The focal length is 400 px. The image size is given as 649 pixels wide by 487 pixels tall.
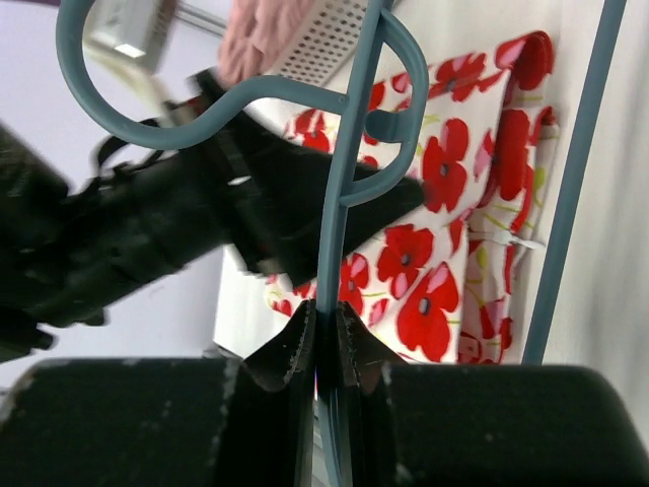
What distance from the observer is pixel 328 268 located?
125 mm

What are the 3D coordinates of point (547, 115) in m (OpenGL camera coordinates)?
(0.120, 0.072, -0.217)

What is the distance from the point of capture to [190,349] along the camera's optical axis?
2.762ft

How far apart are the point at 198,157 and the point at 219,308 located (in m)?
0.673

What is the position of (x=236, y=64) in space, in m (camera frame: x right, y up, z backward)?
(-0.106, 0.207, -0.450)

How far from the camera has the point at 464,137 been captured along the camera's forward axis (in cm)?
26.0

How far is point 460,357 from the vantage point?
238mm

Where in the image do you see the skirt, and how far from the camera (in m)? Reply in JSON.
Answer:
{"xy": [446, 255], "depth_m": 0.260}

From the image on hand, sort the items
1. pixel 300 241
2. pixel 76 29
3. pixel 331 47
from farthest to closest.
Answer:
pixel 331 47 → pixel 300 241 → pixel 76 29

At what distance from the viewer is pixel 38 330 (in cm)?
21.1

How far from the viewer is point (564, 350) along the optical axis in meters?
0.197

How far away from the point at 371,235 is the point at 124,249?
0.388ft

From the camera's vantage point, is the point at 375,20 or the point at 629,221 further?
the point at 629,221

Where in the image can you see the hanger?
(340, 194)

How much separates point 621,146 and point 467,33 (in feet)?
0.476

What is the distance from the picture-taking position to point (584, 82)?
195 mm

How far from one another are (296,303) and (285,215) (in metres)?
0.311

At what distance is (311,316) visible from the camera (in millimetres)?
118

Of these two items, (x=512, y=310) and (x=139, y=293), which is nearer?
(x=512, y=310)
